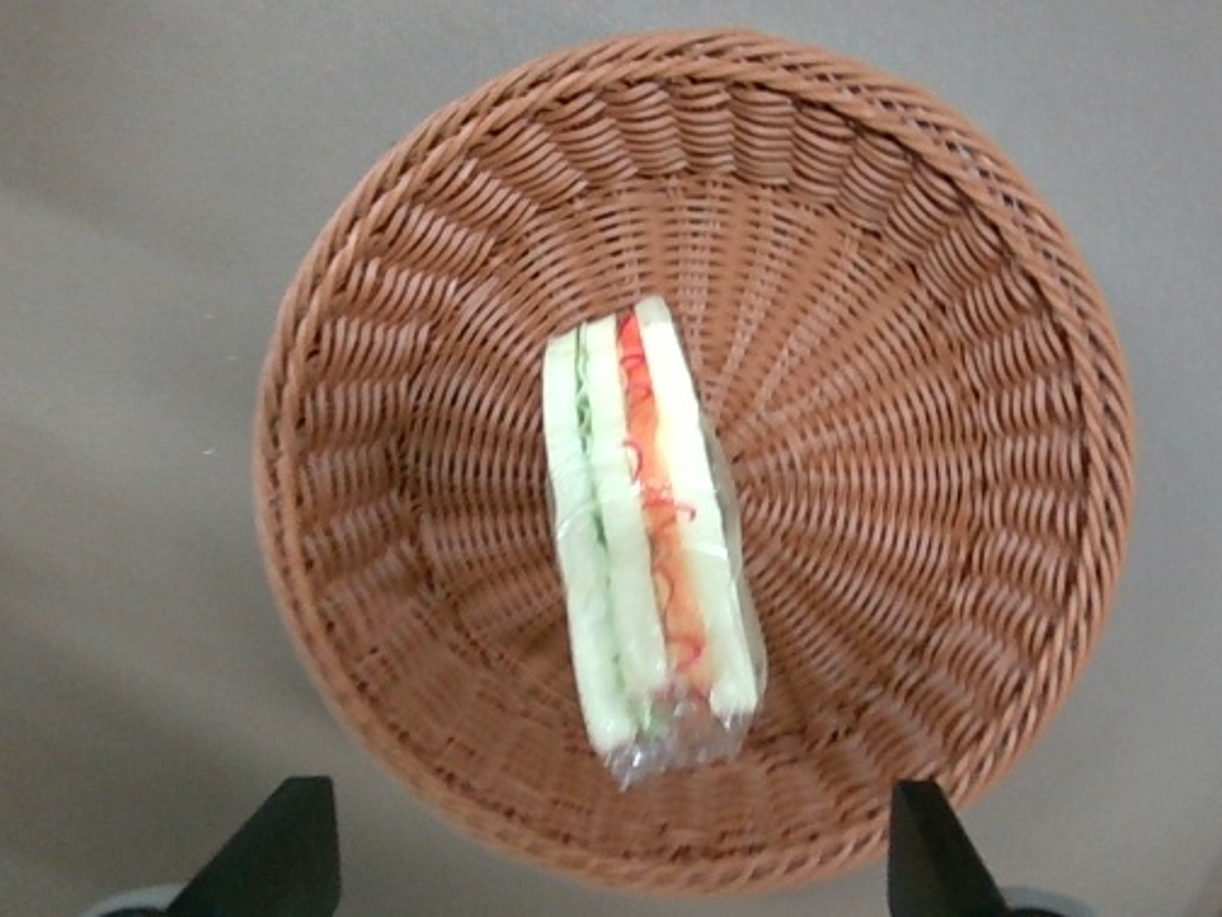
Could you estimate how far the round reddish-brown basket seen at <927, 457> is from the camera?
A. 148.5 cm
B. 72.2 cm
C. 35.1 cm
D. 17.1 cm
C
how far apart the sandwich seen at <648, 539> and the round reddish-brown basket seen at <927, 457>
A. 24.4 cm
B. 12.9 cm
B
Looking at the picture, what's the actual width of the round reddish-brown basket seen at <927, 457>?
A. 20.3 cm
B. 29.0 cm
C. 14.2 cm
B
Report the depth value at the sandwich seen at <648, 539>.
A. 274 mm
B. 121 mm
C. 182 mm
A
